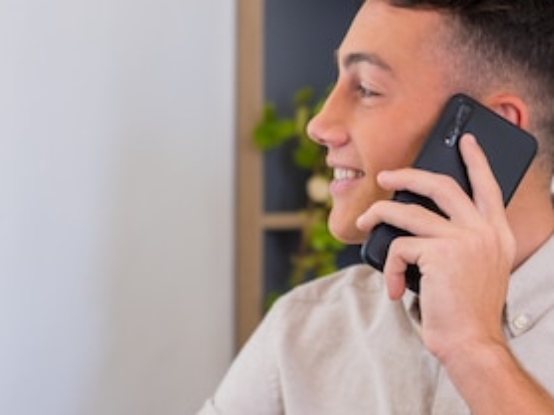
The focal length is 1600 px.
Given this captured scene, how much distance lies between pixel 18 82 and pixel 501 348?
74 cm

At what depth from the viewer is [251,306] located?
2.28 metres

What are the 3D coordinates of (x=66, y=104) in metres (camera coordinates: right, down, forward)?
(-0.25, -0.12, 1.93)

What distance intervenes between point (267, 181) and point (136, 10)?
36 centimetres

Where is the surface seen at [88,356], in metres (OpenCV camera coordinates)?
(-0.23, 0.18, 1.95)

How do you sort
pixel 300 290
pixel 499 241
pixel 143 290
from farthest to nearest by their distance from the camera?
pixel 143 290, pixel 300 290, pixel 499 241

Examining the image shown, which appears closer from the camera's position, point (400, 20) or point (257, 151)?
point (400, 20)

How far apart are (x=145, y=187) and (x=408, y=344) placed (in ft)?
1.95

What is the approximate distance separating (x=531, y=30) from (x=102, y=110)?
0.63 m

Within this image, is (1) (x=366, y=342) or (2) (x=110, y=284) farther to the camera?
(2) (x=110, y=284)

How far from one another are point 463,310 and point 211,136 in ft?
3.12

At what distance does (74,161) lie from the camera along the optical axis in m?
1.93

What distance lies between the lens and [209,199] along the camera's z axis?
2243 millimetres

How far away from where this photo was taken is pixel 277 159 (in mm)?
2341

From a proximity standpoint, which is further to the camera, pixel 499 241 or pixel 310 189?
pixel 310 189

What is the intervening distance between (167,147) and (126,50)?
153mm

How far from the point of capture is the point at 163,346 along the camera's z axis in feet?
6.93

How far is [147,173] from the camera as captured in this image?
2.09m

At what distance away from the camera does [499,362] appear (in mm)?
1328

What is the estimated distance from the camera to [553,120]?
63.1 inches

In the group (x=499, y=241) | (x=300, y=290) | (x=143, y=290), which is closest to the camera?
(x=499, y=241)

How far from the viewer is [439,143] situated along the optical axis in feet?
4.80

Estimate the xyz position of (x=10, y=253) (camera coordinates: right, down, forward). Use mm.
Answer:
(-302, 52, 1815)
